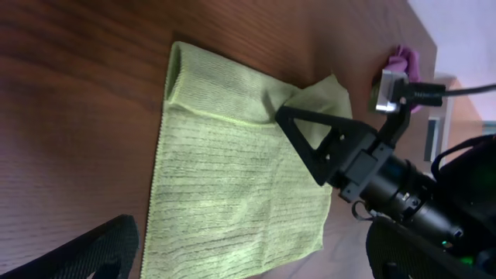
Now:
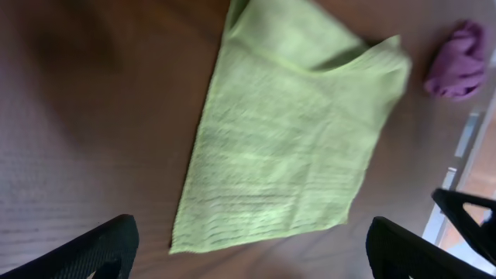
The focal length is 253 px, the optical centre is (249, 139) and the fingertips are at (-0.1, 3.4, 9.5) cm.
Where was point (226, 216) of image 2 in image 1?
[192, 264]
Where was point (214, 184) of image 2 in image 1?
[174, 236]
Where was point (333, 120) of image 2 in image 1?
[286, 155]
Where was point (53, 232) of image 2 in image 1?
out of view
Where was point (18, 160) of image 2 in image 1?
out of view
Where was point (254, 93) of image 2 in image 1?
[201, 148]
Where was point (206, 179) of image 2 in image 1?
[165, 232]
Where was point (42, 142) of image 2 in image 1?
out of view
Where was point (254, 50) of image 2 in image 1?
[194, 112]
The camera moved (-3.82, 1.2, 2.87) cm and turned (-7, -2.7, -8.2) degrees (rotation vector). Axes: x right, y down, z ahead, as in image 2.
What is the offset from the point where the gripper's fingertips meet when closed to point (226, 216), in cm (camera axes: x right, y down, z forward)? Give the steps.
Match in image 1: (192, 264)
Lens distortion: small
With the camera's turn undone = (192, 264) rotated by (7, 2.7, 8.2) degrees = (193, 219)
Disparity in x = 193 − 226 = -33 px
Pixels from centre = 193 − 249 = -56 px
Depth = (focal length × move right − pixels from centre × move ahead) ÷ disparity = (253 × (-3.82) − (-56) × 2.87) ÷ (-33) = (-966.46 − (-160.72)) ÷ (-33) = -805.74 ÷ (-33) = 24.4 cm
Right of the camera = (x − centre x) × depth ÷ focal length = (226 − 249) × 24.4 ÷ 253 = -2.2 cm
Down from the camera = (y − centre y) × depth ÷ focal length = (216 − 139) × 24.4 ÷ 253 = 7.4 cm
Offset = (right, down, depth) − fingertips = (-2.2, 7.4, 24.4) − (-0.1, 3.4, 9.5) = (-2.1, 4.0, 14.9) cm
Would the fingertips close on that exact spot? no
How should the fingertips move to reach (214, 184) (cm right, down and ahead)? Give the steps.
Match in image 1: (174, 236)
Lens distortion: small
With the camera's turn undone = (174, 236) rotated by (7, 2.7, 8.2) degrees = (179, 191)
Disparity in x = 179 − 214 = -35 px
Pixels from centre = 179 − 249 = -70 px
Depth = (focal length × move right − pixels from centre × move ahead) ÷ disparity = (253 × (-3.82) − (-70) × 2.87) ÷ (-35) = (-966.46 − (-200.9)) ÷ (-35) = -765.56 ÷ (-35) = 21.9 cm
Right of the camera = (x − centre x) × depth ÷ focal length = (214 − 249) × 21.9 ÷ 253 = -3.0 cm
Down from the camera = (y − centre y) × depth ÷ focal length = (184 − 139) × 21.9 ÷ 253 = 3.9 cm
Offset = (right, down, depth) − fingertips = (-3.0, 3.9, 21.9) − (-0.1, 3.4, 9.5) = (-2.9, 0.5, 12.4) cm
Would the fingertips close on that exact spot? no
